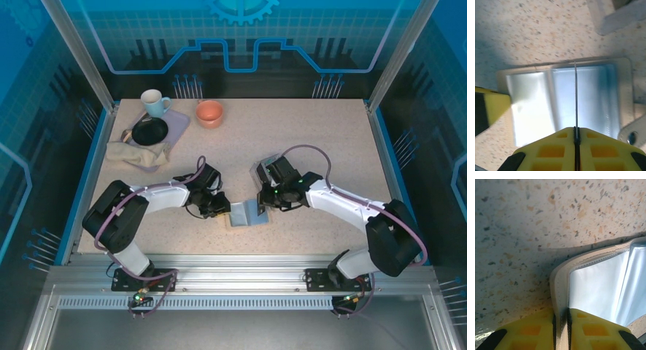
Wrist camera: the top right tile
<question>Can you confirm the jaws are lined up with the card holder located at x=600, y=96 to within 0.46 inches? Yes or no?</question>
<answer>no</answer>
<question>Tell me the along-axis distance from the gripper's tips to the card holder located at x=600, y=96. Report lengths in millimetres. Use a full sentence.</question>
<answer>Measured along the approach axis, the fingertips are short of the card holder located at x=600, y=96 by 63 millimetres.</answer>
